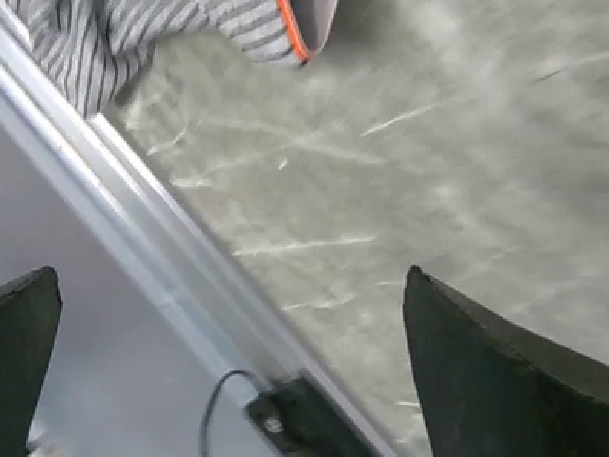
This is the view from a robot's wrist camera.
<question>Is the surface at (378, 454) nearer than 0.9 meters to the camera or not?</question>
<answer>yes</answer>
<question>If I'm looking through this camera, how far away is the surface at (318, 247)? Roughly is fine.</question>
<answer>0.30 meters</answer>
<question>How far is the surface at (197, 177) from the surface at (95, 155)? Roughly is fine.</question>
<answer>0.08 meters</answer>
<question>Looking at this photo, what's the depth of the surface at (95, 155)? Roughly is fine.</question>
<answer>0.36 meters</answer>
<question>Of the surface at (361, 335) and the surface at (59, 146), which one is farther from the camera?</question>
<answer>the surface at (59, 146)</answer>
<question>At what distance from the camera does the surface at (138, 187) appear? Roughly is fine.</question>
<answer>0.35 meters</answer>
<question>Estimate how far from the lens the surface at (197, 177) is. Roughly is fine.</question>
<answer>0.32 meters</answer>
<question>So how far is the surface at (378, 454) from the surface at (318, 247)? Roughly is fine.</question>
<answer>0.14 meters</answer>
